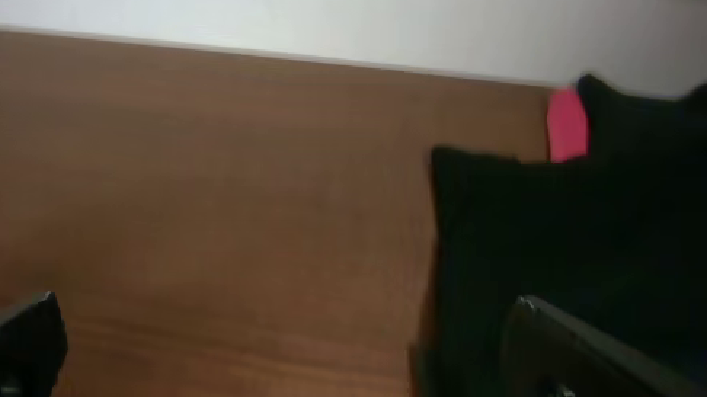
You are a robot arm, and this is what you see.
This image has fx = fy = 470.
1. How far in front of the end effector tip, along its axis, is the black cloth near (610, 233), in centimetres? A rough figure will do. Leave out the unit.
25
2. How far left or right should I steer the arm to line up with the black cloth near (610, 233), in centimetres? A rough figure will do.
right: 26
